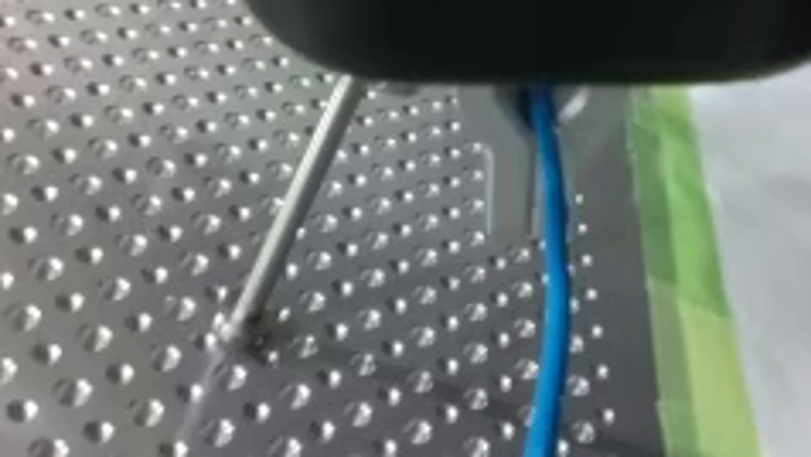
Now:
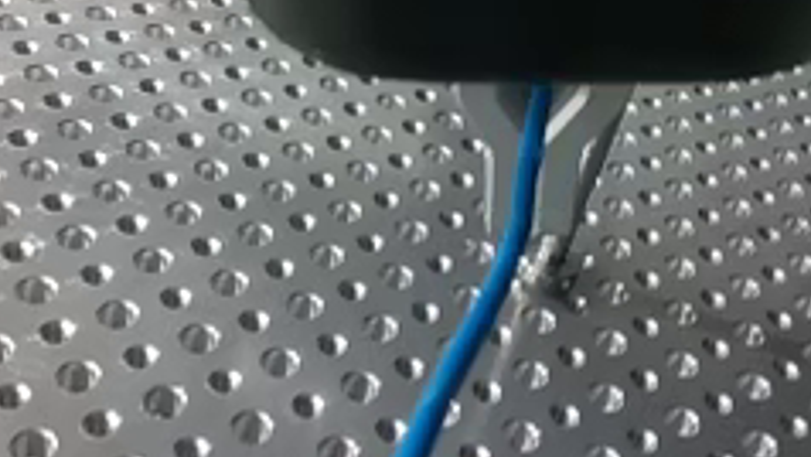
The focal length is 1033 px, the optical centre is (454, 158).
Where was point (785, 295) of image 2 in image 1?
[455, 342]
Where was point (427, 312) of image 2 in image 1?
[122, 371]
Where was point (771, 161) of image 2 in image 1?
[460, 210]
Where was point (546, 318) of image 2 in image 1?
[238, 375]
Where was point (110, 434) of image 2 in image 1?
out of view
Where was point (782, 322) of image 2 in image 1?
[449, 368]
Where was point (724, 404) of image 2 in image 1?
[389, 450]
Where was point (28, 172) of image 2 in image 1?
out of view
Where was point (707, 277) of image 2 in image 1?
[389, 328]
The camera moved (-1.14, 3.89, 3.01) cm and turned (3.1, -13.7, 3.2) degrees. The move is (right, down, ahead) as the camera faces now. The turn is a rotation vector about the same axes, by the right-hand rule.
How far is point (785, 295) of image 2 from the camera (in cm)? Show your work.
Same point in image 1: (455, 342)
Lens distortion: small
Without the rotation = (455, 342) rotated by (-3.1, 13.7, -3.2) degrees = (721, 400)
Parallax in y = 400 - 295 = 105 px
Pixels from centre = 400 - 158 = 242 px
Depth = (focal length * move down - pixels from centre * move ahead) / parallax = (1033 * 3.89 - 242 * 3.01) / 105 = (4018.37 - 728.42) / 105 = 3289.95 / 105 = 31.3 cm
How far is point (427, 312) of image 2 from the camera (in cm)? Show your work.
Same point in image 1: (122, 371)
Lens distortion: small
Without the rotation = (122, 371) rotated by (-3.1, 13.7, -3.2) degrees = (390, 430)
Parallax in y = 430 - 312 = 118 px
Pixels from centre = 430 - 158 = 272 px
Depth = (focal length * move down - pixels from centre * move ahead) / parallax = (1033 * 3.89 - 272 * 3.01) / 118 = (4018.37 - 818.72) / 118 = 3199.65 / 118 = 27.1 cm
